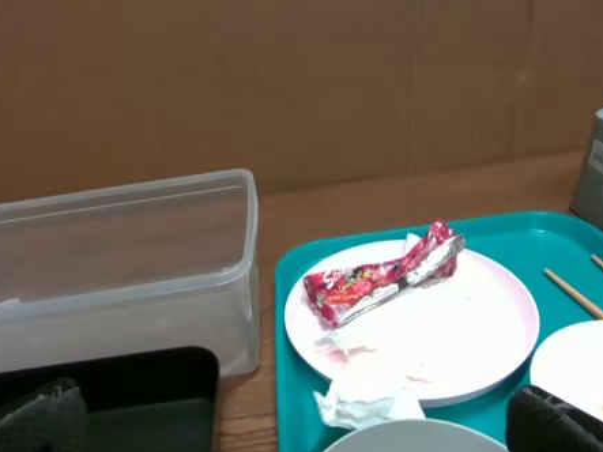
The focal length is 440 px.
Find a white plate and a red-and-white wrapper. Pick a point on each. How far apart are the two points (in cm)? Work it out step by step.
White plate: pixel (479, 305), depth ~ 34.7 cm
Red-and-white wrapper: pixel (340, 287), depth ~ 35.4 cm
Gap in the image plane ~ 11.0 cm
Depth gap = 35.4 - 34.7 = 0.7 cm
Straight-line distance = sqrt(gap in the image plane**2 + depth gap**2) = sqrt(11.0**2 + 0.7**2) = 11.0 cm
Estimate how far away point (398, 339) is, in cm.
33.2
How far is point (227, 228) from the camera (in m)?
0.445
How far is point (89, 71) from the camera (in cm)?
54.0
